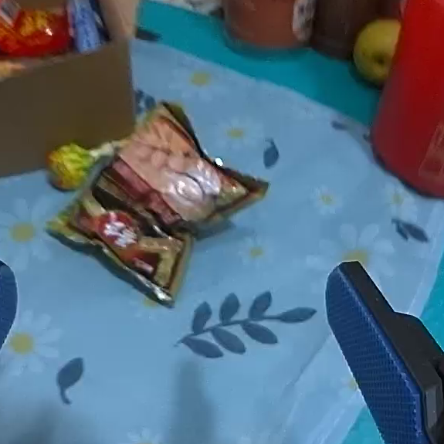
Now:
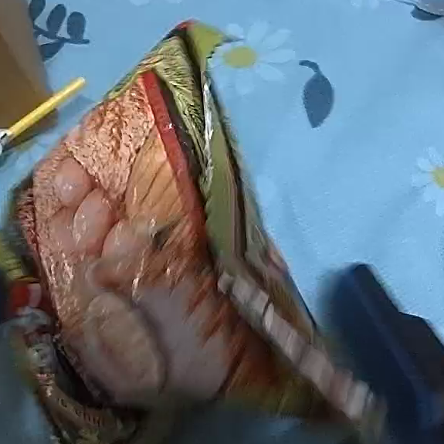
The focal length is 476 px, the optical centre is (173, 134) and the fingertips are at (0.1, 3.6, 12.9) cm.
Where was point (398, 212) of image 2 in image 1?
[300, 208]
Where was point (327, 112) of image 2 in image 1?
[274, 163]
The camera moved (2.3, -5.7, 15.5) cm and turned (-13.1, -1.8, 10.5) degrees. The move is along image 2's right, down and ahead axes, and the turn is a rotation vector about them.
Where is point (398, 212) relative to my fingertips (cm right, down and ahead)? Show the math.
Match in image 1: (300, 208)
Lens distortion: significant, but it mostly cancels in the depth
With the camera's turn undone = (300, 208) rotated by (13.1, 1.8, -10.5) degrees = (317, 73)
Shift in y = 73 - 212 = -139 px
Pixels from centre = 73 - 134 = -61 px
Depth = (focal length · move down - pixels from centre · move ahead) / shift = (476 · (-5.7) - (-61) · 15.5) / (-139) = (-2713.2 - (-945.5)) / (-139) = -1767.7 / (-139) = 12.7 cm
Right of the camera ≈ 6.6 cm
Down from the camera ≈ 2.3 cm
From the fingertips = (right, down, depth) - fingertips = (6.6, 2.3, 12.7) - (0.1, 3.6, 12.9) = (6.5, -1.3, -0.2) cm
If I closed now, would that point be between the fingertips? no
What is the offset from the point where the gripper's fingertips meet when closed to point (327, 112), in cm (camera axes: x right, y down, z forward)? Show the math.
Match in image 1: (274, 163)
Lens distortion: small
With the camera's turn undone = (274, 163) rotated by (13.1, 1.8, -10.5) degrees = (285, 33)
Shift in y = 33 - 112 = -79 px
Pixels from centre = 33 - 134 = -101 px
Depth = (focal length · move down - pixels from centre · move ahead) / shift = (476 · (-5.7) - (-101) · 15.5) / (-79) = (-2713.2 - (-1565.5)) / (-79) = -1147.7 / (-79) = 14.5 cm
Right of the camera = (x - centre x) · depth / focal length = (327 - 173) · 14.5 / 476 = 4.7 cm
Down from the camera = (y - centre y) · depth / focal length = (112 - 134) · 14.5 / 476 = -0.7 cm
From the fingertips = (right, down, depth) - fingertips = (4.7, -0.7, 14.5) - (0.1, 3.6, 12.9) = (4.6, -4.3, 1.6) cm
If I closed now, would that point be between the fingertips? no
